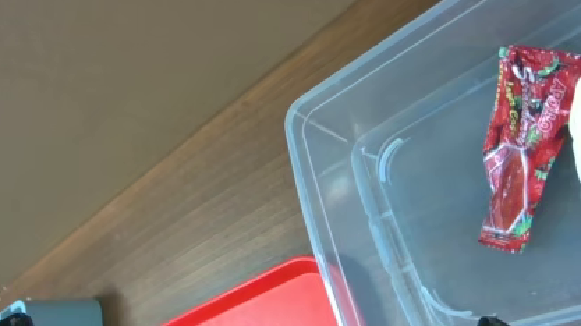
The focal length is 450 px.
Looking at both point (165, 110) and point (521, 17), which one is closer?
point (521, 17)

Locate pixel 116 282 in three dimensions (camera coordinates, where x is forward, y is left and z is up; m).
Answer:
(0.581, 0.232, -0.159)

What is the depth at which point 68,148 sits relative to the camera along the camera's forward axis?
20.14 inches

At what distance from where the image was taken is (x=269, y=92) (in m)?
0.496

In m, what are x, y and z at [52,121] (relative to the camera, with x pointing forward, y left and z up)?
(0.468, 0.257, 0.044)

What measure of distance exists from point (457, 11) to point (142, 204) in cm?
44.8

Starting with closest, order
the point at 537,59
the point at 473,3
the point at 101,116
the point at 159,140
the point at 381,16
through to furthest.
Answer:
1. the point at 473,3
2. the point at 537,59
3. the point at 381,16
4. the point at 101,116
5. the point at 159,140

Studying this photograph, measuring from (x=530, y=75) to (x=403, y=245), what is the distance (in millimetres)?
150

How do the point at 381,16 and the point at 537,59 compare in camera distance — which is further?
the point at 381,16

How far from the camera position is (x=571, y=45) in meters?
0.328

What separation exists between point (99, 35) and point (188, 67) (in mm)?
96

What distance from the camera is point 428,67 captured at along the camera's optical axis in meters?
0.334

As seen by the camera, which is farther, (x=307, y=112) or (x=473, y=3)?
(x=307, y=112)

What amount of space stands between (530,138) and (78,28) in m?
0.363

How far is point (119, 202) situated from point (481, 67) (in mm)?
488

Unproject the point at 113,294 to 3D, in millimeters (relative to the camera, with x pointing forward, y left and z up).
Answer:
(579, 235, -175)

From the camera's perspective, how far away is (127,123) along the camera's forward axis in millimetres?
507

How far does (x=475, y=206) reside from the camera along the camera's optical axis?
0.339 meters

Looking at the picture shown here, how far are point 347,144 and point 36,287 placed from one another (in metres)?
0.610

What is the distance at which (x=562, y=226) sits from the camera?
1.001 feet

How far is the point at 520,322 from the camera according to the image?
303 millimetres

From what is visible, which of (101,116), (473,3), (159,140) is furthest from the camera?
(159,140)

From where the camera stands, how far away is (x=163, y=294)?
521 mm
